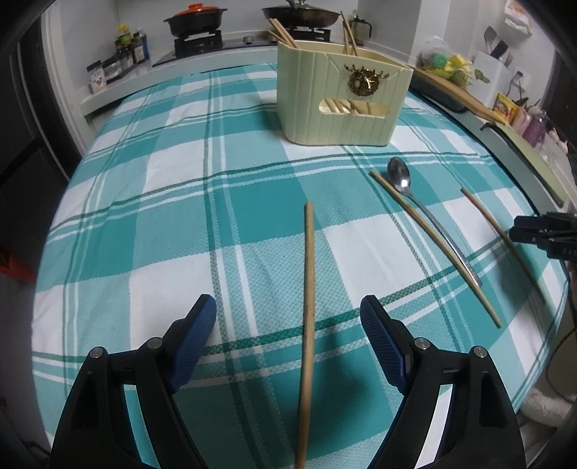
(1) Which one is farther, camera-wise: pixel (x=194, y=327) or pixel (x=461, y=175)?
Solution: That's pixel (x=461, y=175).
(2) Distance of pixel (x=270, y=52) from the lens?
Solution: I'd say 477 millimetres.
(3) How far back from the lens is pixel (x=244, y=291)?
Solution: Roughly 158 millimetres.
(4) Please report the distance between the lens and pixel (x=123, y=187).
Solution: I'd estimate 216 millimetres.
